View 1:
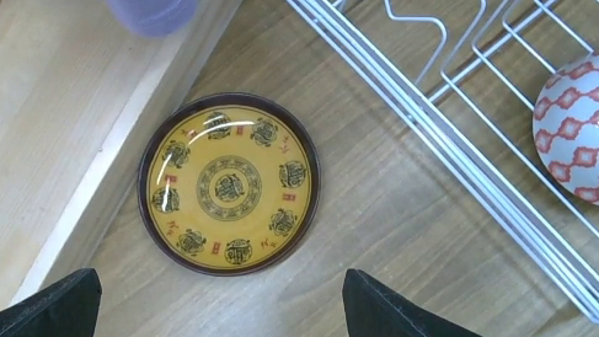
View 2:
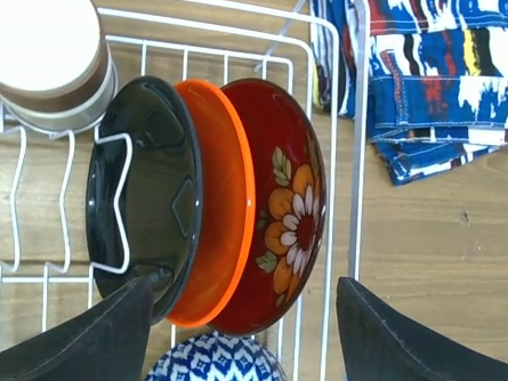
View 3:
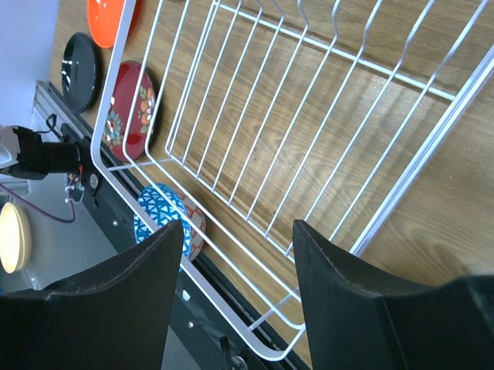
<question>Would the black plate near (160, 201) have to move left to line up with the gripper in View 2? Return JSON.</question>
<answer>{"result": false}</answer>
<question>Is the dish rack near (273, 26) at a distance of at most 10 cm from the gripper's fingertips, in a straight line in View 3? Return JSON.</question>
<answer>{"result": false}</answer>
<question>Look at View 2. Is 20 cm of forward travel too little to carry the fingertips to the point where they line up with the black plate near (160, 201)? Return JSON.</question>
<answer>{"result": false}</answer>
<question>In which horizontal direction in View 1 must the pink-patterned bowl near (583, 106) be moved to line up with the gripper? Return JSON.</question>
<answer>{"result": "left"}</answer>
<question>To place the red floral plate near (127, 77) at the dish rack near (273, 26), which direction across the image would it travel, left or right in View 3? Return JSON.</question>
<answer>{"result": "right"}</answer>
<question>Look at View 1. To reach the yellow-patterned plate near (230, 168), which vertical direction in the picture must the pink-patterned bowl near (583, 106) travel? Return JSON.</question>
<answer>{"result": "down"}</answer>
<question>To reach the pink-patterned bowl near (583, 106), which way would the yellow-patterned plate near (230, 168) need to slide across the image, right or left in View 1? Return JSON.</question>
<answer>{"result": "right"}</answer>
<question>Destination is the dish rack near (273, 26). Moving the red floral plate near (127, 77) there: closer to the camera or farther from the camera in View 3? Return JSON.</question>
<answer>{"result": "closer"}</answer>
